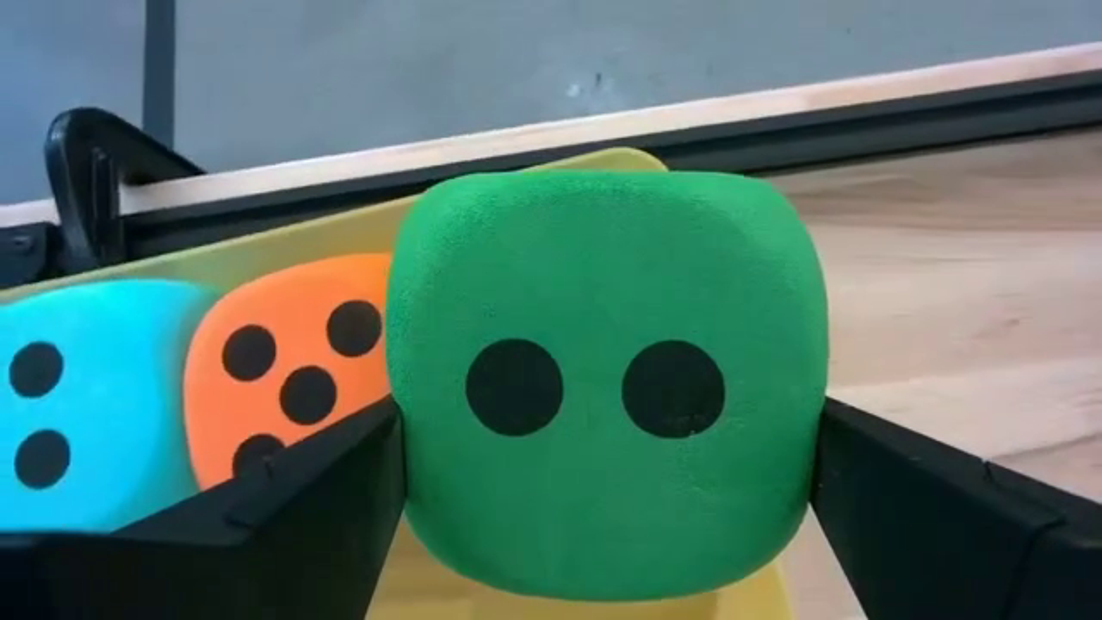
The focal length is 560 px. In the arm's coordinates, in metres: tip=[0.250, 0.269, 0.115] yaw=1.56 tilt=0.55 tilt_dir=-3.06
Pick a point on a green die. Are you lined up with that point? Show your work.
Green die: pixel (601, 388)
Where the gripper would land: (607, 412)
Error right in the picture ~ -0.001 m
Error up in the picture ~ 0.004 m
Picture right, in the arm's axes = (cos(yaw), sin(yaw)) = (cos(1.56), sin(1.56)) = (0.011, 1.000)
Picture up, in the arm's axes = (-sin(yaw), cos(yaw)) = (-1.000, 0.011)
Move = error right * picture right + error up * picture up = -0.001 * (0.011, 1.000) + 0.004 * (-1.000, 0.011) = (-0.004, -0.001) m
New position = tip + move = (0.250, 0.269) + (-0.004, -0.001) = (0.246, 0.268) m
Distance to move = sqrt((-0.004)**2 + (-0.001)**2) = 0.004 m
Lined up (within 0.02 m)? 0.004 < 0.02, so yes
